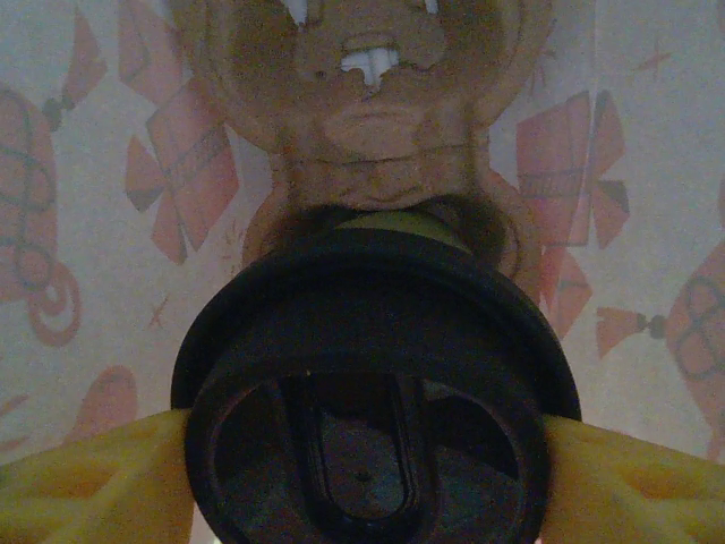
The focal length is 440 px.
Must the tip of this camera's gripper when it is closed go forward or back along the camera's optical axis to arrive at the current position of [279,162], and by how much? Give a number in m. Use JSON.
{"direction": "forward", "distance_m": 0.047}

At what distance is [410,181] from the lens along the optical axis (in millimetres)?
136

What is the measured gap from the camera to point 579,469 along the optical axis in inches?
2.76

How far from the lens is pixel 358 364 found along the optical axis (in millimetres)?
73

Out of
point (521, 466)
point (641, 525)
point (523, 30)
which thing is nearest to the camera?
point (641, 525)

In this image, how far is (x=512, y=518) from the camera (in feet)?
0.276

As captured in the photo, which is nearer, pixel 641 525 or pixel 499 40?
pixel 641 525

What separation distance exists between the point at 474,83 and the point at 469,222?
0.043 m

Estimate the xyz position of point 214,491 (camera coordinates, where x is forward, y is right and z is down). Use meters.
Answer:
(0.086, -0.030, 0.044)

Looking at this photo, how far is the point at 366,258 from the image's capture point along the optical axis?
0.296 feet

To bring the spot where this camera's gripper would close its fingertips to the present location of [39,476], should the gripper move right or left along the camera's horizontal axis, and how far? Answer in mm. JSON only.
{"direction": "left", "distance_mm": 50}

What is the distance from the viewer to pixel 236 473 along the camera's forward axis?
0.282ft

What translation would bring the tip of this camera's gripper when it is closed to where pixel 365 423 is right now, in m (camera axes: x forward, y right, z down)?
(-0.007, -0.001, -0.005)

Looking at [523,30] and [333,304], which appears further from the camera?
[523,30]

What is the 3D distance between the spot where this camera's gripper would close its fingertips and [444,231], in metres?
0.065

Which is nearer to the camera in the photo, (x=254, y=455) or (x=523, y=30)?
(x=254, y=455)

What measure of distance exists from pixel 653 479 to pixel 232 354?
7.4 centimetres

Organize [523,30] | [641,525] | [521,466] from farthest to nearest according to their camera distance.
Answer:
1. [523,30]
2. [521,466]
3. [641,525]

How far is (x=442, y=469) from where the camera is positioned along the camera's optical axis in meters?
0.085

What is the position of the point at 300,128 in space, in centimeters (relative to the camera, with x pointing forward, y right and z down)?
(13.5, -2.0, -4.3)

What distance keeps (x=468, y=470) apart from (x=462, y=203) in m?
0.084

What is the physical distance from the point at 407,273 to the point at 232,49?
9.1 centimetres

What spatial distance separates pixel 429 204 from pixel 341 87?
0.149 ft

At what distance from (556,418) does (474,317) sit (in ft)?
0.082

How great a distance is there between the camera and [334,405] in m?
0.086

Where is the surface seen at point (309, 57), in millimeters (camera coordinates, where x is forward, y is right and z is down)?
(137, -18, -66)

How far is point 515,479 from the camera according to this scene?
81 mm
